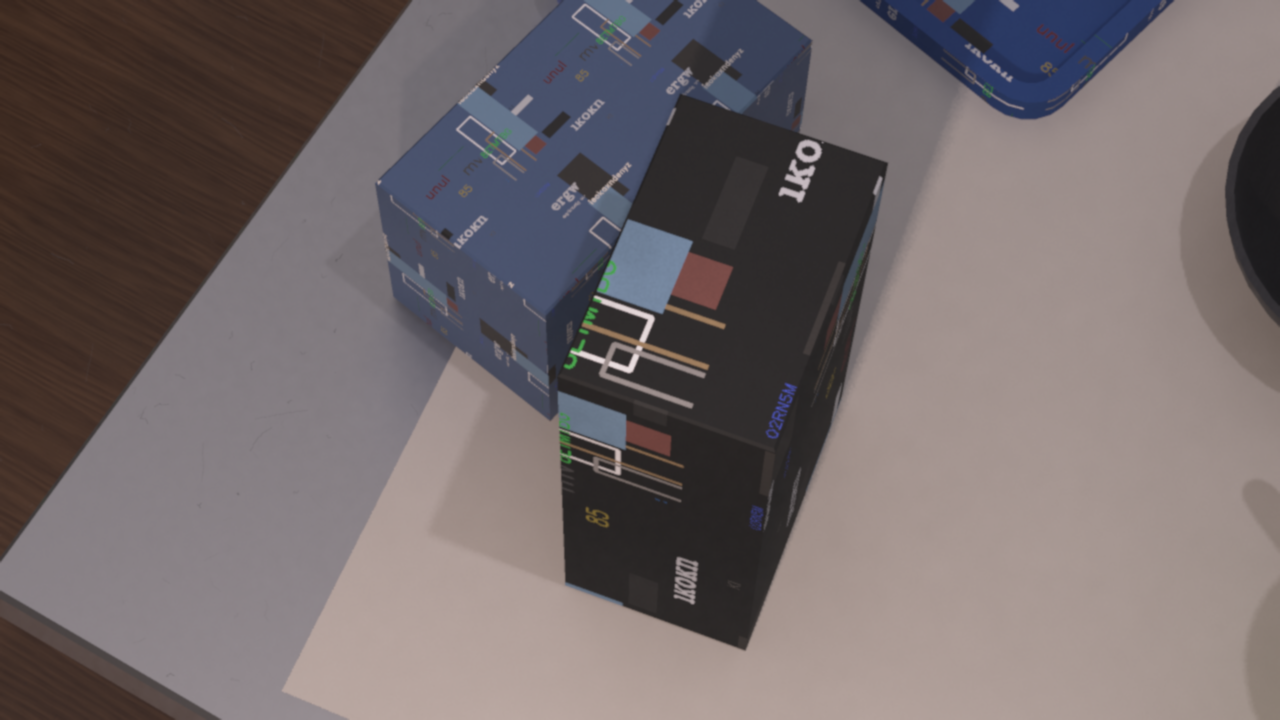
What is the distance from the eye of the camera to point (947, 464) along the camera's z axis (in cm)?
84.5

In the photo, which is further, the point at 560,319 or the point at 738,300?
the point at 560,319

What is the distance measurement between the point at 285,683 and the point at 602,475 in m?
0.144

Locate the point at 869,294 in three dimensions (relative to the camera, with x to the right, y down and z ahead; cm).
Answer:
(7.6, -2.2, 87.1)

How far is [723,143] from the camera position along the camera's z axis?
71.2cm

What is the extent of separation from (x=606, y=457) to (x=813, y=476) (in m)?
0.140

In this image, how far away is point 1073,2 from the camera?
91.7 centimetres

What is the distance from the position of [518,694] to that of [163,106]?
113.3cm

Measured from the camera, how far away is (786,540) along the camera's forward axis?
827mm

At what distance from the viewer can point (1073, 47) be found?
910 millimetres

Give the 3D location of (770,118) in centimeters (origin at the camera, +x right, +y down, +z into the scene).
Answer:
(4.2, -7.7, 83.6)

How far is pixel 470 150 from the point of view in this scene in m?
0.801

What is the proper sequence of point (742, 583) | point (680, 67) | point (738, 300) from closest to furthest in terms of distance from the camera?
1. point (738, 300)
2. point (742, 583)
3. point (680, 67)

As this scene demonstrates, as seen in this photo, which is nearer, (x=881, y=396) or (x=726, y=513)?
(x=726, y=513)

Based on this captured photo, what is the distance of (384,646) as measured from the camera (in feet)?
2.678

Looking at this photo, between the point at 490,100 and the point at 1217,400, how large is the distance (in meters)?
0.258

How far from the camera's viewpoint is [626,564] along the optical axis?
2.584ft
